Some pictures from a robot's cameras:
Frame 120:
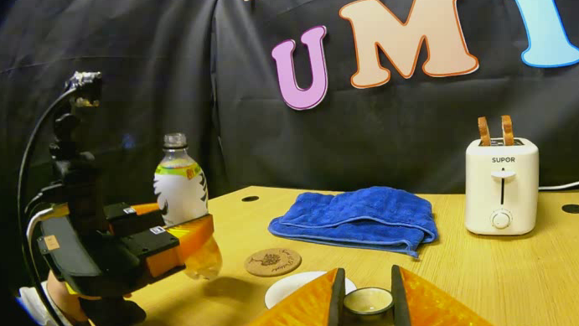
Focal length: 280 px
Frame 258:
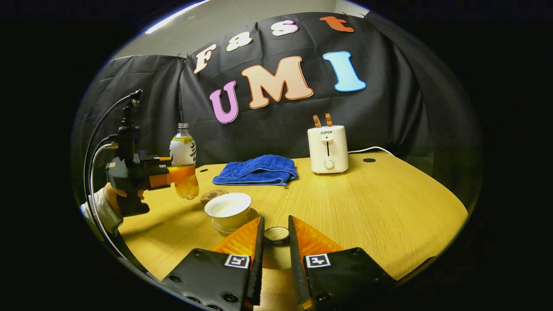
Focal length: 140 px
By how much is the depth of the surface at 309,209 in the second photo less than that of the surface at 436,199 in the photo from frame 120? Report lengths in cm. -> 30.1 cm
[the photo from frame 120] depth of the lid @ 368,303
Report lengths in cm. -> 11.1 cm
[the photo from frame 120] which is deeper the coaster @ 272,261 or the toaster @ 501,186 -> the coaster
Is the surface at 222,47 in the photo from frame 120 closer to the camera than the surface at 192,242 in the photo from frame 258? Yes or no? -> no
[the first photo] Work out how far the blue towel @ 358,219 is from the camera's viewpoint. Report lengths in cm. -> 45.2 cm
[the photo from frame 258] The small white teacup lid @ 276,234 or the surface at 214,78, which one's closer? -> the small white teacup lid @ 276,234
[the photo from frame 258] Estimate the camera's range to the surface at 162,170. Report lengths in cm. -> 19.6 cm
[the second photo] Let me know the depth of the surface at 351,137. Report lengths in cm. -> 58.1 cm
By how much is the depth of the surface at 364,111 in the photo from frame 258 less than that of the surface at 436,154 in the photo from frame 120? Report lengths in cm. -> 10.6 cm
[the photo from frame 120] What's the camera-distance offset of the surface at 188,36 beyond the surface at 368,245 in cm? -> 75.0 cm
